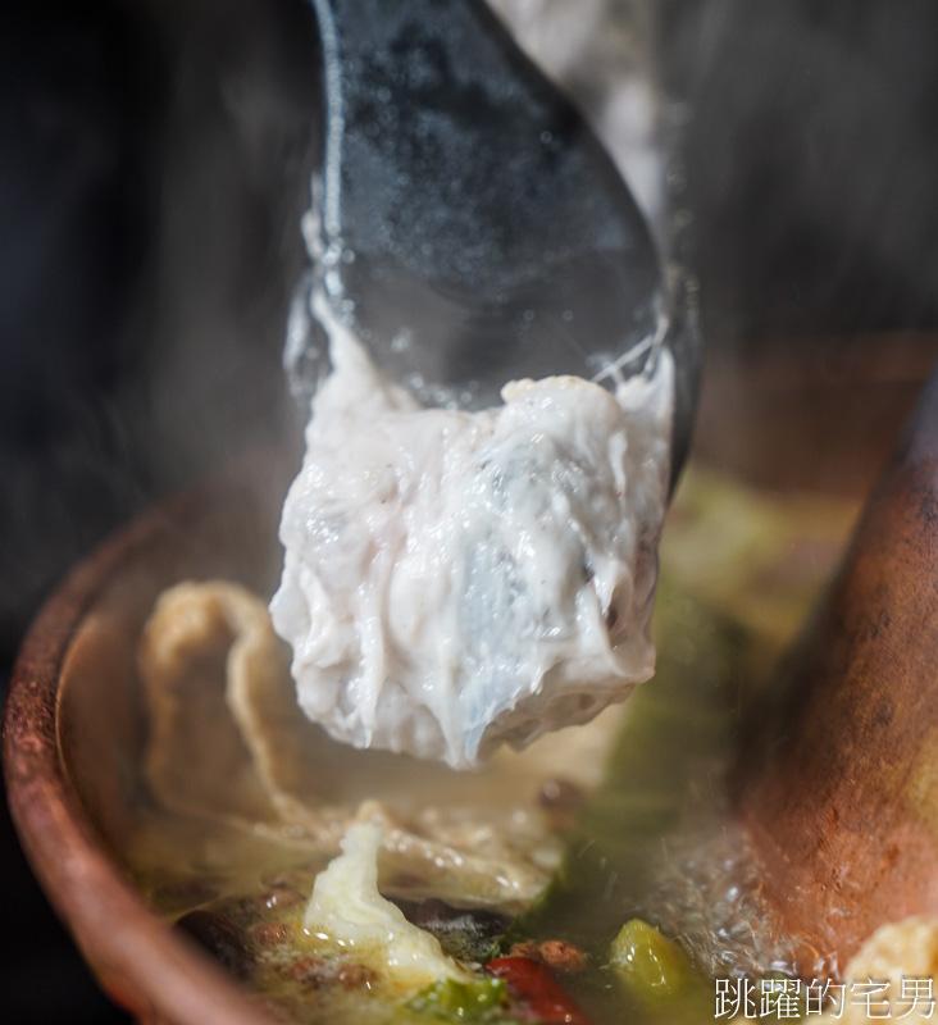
the spot at [617, 800] or the fish paste lump nearer to camera
Tell me briefly. The fish paste lump is nearer the lens.
Is the spot at [285, 805] out past 11 cm from the camera? Reply YES or NO. YES.
Checking: how far is the green vegetable piece at [650, 962] from my camera right now? No need to be exact. Tell me briefly. The green vegetable piece at [650, 962] sits about 16 cm away.
how far apart the fish paste lump at [470, 556] and the green vegetable piece at [650, 962]
No need to be exact. Tell me briefly. About 6 cm apart.
